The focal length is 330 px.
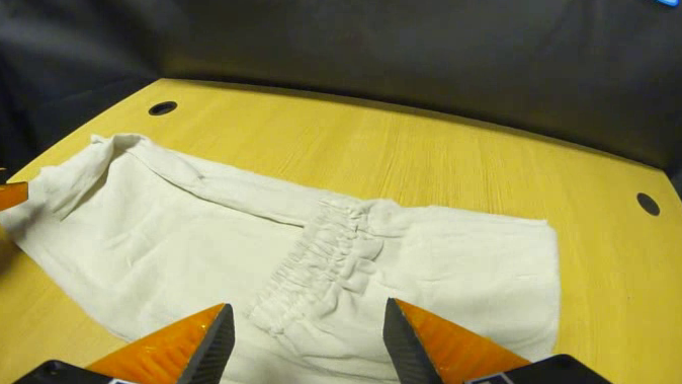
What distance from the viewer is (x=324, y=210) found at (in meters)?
0.305

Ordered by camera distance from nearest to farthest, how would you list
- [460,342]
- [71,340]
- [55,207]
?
[460,342] → [71,340] → [55,207]

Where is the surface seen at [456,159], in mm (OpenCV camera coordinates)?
(166, -50, 440)

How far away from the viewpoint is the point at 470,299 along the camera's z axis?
236mm

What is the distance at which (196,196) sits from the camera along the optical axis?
1.121 feet

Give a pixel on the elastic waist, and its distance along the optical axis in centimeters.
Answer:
[318,263], 25.1 centimeters

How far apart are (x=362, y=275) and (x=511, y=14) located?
1.506 ft

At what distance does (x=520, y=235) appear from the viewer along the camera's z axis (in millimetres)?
280

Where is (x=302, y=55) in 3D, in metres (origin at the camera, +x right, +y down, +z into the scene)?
(-0.062, -0.267, 0.511)

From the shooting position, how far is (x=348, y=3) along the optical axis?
42.7cm

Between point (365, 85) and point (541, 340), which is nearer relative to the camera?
point (541, 340)

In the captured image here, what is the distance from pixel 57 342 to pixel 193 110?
1.540ft

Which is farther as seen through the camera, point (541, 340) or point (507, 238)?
point (507, 238)

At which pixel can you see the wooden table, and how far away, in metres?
(464, 157), 0.445 metres

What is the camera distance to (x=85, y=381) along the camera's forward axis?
5.8cm

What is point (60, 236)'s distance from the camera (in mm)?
268

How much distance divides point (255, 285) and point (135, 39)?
61.3 cm

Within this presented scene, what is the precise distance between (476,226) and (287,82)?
43.8cm

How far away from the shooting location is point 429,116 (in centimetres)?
53.1
